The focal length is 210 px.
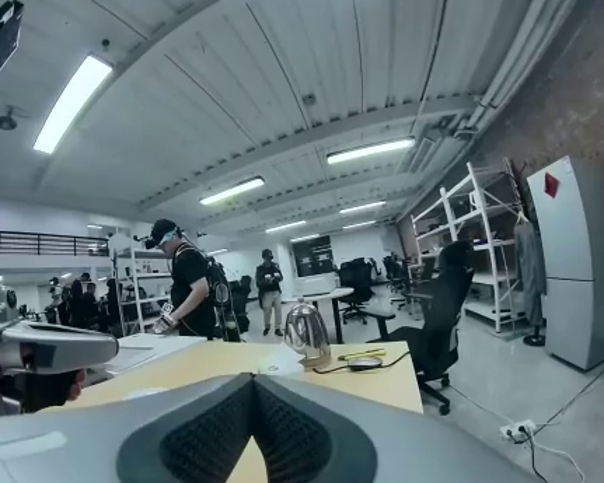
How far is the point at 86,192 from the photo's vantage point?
2.312 meters

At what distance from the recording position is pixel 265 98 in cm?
203.1

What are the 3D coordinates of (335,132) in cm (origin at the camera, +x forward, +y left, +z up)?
(262.3, -44.9, 136.7)

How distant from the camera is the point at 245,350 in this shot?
839 millimetres

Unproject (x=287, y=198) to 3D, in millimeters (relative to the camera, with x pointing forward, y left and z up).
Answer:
(4681, 292, 953)

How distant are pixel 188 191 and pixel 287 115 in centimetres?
192.3

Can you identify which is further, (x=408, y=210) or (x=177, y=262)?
(x=408, y=210)

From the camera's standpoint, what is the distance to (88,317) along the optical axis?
2592 mm

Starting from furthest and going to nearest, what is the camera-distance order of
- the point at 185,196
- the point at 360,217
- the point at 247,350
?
1. the point at 360,217
2. the point at 185,196
3. the point at 247,350

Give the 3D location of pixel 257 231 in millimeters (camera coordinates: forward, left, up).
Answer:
(5495, 1158, 271)

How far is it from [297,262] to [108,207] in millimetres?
4444

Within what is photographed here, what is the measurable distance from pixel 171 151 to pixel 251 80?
138.4 centimetres

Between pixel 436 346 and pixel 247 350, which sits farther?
pixel 436 346

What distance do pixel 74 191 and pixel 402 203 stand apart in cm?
682.3

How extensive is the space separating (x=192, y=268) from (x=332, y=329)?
2.847 meters

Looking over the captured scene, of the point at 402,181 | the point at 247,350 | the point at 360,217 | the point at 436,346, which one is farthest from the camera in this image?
the point at 360,217

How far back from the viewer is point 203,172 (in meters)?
3.019

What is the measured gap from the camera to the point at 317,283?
2.736 metres

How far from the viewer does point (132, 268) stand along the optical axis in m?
2.562

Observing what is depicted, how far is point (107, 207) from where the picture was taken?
272.0cm

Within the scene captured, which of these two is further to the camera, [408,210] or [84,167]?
[408,210]

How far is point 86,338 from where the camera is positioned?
3.66 inches

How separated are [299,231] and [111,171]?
4.292 meters
